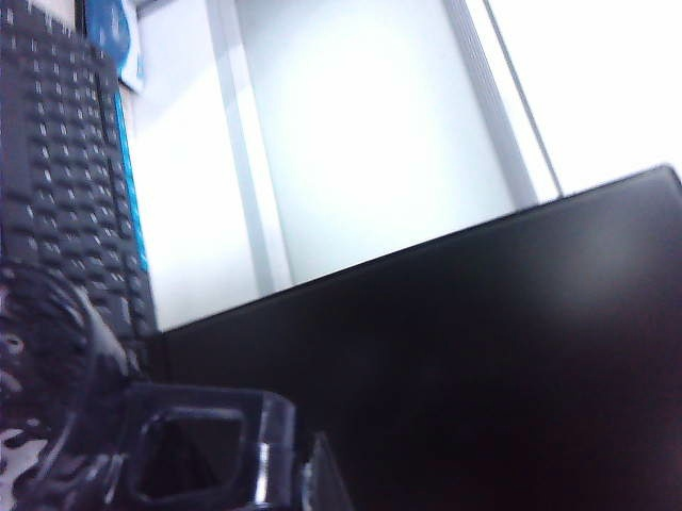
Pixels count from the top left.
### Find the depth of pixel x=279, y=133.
0.545 metres

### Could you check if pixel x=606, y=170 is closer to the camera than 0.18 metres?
no

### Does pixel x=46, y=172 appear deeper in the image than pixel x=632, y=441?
yes

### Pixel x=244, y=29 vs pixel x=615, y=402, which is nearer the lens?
pixel x=615, y=402

